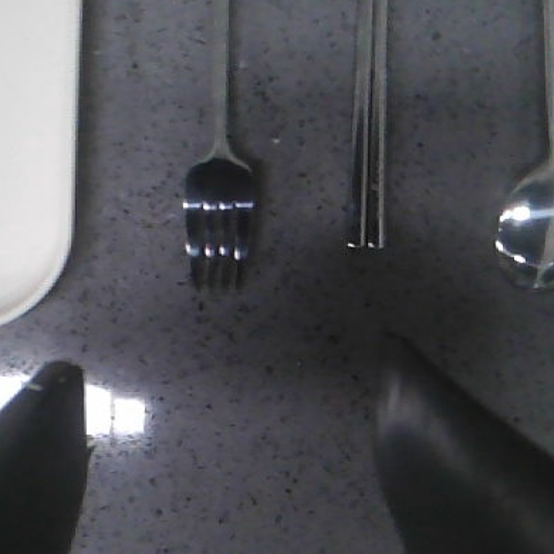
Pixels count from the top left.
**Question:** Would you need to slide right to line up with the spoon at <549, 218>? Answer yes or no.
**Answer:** yes

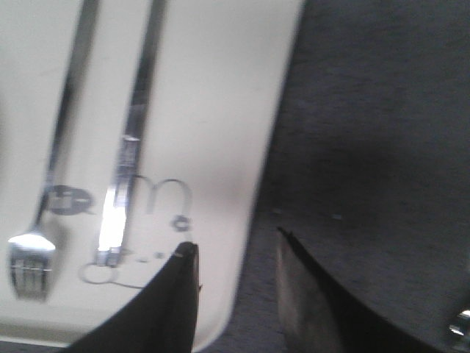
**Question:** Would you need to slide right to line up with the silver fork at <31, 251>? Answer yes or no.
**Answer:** no

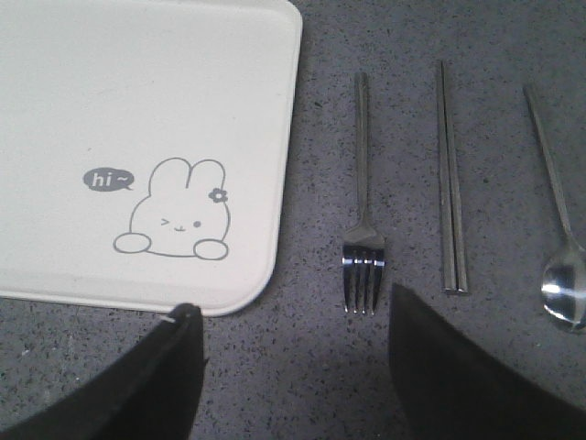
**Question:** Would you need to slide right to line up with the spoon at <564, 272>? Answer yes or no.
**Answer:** yes

